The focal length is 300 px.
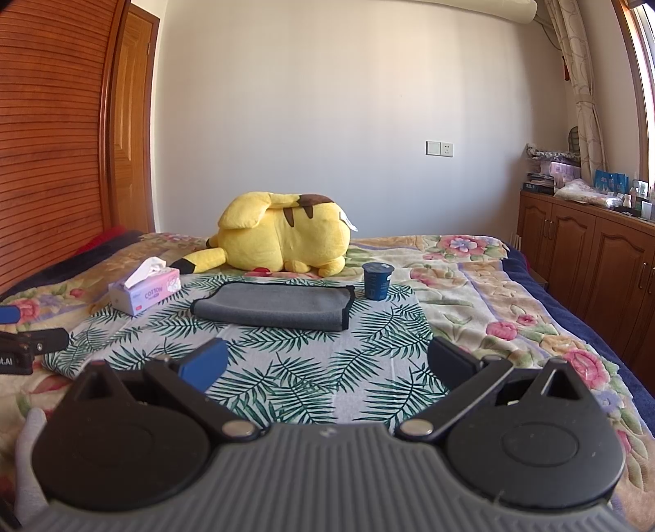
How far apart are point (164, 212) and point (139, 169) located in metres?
0.382

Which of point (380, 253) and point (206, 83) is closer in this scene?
point (380, 253)

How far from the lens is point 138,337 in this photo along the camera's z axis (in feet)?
1.438

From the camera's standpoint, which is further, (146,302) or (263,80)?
(263,80)

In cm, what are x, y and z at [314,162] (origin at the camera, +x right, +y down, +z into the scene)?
(-8.9, -64.2, 175.2)

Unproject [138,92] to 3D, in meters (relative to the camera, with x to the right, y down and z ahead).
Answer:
(-1.307, -1.207, 1.504)

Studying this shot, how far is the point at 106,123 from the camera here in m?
0.814

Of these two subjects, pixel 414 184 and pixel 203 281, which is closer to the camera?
pixel 203 281

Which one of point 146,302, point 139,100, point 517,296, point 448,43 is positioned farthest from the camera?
point 139,100

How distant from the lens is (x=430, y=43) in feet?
4.665

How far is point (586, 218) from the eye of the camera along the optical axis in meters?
0.997

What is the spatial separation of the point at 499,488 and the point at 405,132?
186.4 cm

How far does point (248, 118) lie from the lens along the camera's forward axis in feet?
5.545

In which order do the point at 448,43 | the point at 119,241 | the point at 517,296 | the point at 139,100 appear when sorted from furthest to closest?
the point at 139,100
the point at 448,43
the point at 119,241
the point at 517,296

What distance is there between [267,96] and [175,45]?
90.9 cm

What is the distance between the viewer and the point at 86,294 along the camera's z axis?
1.957 feet

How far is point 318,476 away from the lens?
0.145ft

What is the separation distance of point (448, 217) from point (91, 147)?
188.8cm

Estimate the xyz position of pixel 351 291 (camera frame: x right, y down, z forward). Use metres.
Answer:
(0.049, 0.050, 0.661)

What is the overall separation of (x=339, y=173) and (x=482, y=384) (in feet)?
5.904

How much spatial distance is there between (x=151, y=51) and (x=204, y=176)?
1.117 meters

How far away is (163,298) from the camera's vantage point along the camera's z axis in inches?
23.66

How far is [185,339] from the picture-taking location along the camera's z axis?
1.519 ft
